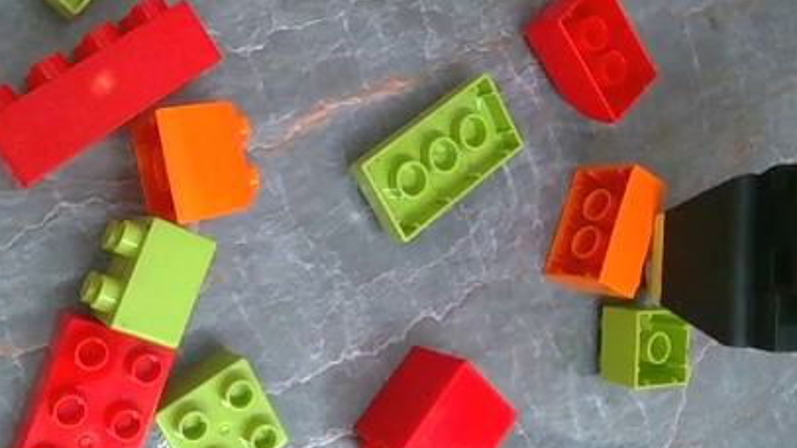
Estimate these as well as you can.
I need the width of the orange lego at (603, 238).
35 millimeters
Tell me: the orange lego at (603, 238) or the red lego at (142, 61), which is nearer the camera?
The red lego
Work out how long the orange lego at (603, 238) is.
49 millimeters
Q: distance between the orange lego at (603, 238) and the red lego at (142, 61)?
182 millimeters
